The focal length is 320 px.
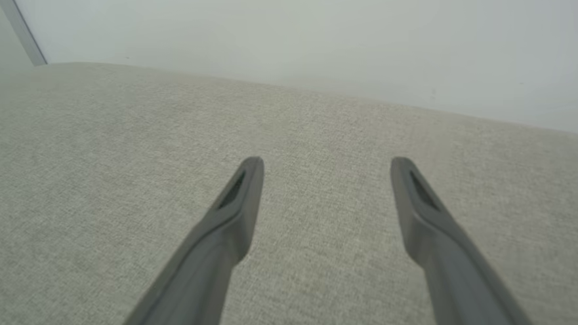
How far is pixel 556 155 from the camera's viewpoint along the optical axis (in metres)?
0.223

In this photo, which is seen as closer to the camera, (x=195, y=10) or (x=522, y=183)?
(x=522, y=183)

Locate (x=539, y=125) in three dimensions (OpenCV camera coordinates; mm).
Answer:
(335, -49, 390)

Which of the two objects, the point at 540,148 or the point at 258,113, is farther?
the point at 258,113

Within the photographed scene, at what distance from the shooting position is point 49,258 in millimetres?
193

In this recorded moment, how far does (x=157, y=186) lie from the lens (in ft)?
0.758

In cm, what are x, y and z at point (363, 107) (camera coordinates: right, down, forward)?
(7.4, -5.5, 31.1)

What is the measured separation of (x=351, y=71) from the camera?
47.8 centimetres

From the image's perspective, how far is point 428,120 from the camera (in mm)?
280

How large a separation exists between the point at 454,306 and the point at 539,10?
417 millimetres

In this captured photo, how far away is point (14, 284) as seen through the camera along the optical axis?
182 millimetres

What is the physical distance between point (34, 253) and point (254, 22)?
428 mm

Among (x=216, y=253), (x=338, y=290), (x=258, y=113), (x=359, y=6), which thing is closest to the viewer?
(x=216, y=253)

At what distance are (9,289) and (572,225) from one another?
0.312 m

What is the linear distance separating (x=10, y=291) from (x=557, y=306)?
0.272 m

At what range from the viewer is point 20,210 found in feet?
0.748

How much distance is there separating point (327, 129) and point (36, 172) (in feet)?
0.752

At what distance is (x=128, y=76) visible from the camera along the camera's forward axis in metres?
0.438

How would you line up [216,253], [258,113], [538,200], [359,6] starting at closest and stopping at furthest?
[216,253]
[538,200]
[258,113]
[359,6]

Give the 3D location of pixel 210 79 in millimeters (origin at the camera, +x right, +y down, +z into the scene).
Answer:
(-100, -108, 421)

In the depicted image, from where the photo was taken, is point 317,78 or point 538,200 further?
point 317,78

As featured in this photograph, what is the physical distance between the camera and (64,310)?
6.56 inches

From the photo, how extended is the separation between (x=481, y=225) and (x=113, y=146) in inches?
11.05
